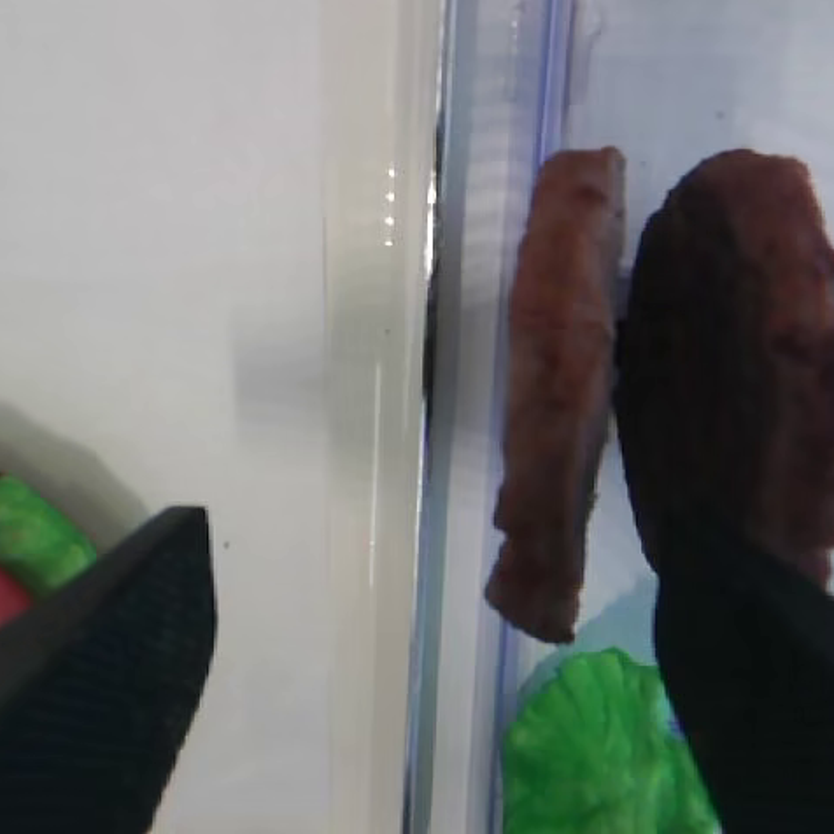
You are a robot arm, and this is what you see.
the thinner patty camera distance:
13 cm
the thinner patty major axis length:
8 cm
